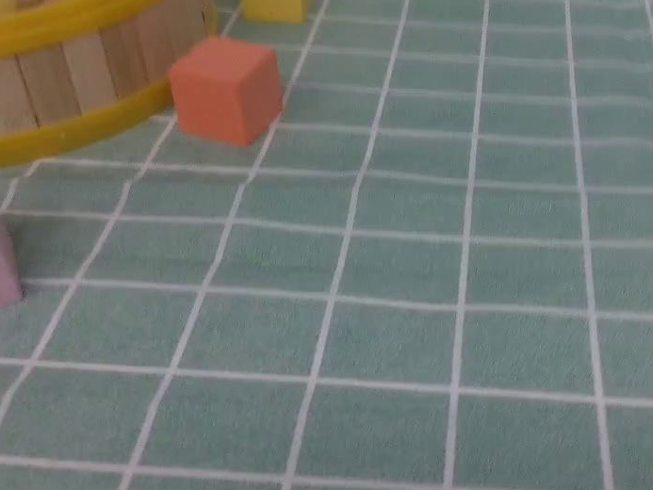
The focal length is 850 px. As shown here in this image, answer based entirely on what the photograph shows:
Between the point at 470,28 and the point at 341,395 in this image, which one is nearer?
the point at 341,395

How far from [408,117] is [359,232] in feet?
0.295

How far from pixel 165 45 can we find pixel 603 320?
233 mm

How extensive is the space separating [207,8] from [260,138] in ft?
0.265

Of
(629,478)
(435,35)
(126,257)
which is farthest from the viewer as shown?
(435,35)

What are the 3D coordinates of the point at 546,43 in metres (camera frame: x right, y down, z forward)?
(0.119, -0.109, 0.456)

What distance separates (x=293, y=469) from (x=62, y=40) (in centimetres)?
20.5

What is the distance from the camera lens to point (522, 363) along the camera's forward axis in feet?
0.927

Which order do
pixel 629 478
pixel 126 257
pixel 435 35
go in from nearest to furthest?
pixel 629 478
pixel 126 257
pixel 435 35

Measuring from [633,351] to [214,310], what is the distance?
5.86 inches

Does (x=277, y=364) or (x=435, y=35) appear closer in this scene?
(x=277, y=364)

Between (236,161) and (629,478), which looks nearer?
(629,478)

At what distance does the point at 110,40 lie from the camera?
37.5cm

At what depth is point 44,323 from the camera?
0.316 meters

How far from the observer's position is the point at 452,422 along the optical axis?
0.873ft

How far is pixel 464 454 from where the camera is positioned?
0.257m

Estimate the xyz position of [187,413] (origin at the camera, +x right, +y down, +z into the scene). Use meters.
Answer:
(-0.044, 0.054, 0.278)

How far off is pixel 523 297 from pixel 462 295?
0.074ft

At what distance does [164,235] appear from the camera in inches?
13.79

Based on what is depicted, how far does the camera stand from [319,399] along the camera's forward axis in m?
0.278

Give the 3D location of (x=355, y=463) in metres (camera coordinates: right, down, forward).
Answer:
(0.009, 0.066, 0.258)

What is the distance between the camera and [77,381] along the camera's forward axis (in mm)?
293

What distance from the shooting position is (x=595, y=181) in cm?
35.9
